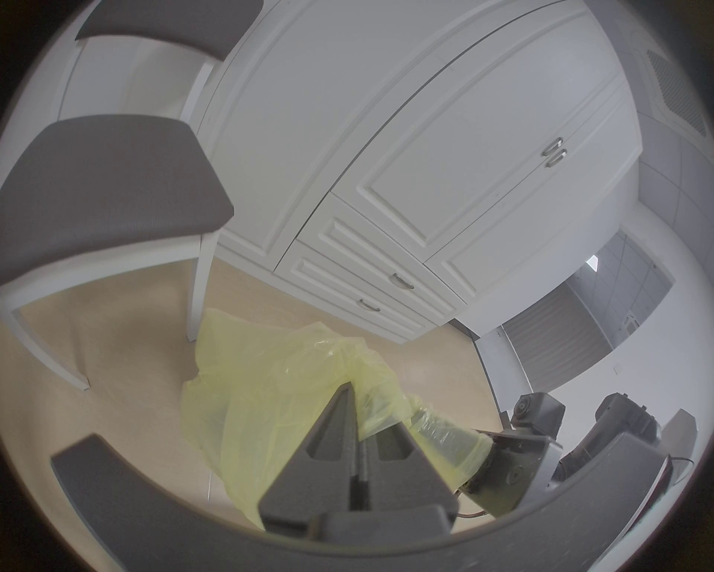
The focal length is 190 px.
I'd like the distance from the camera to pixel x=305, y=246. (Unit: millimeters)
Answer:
601 mm.
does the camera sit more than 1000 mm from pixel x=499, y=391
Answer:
Yes.
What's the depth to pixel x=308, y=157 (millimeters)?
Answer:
417 mm.
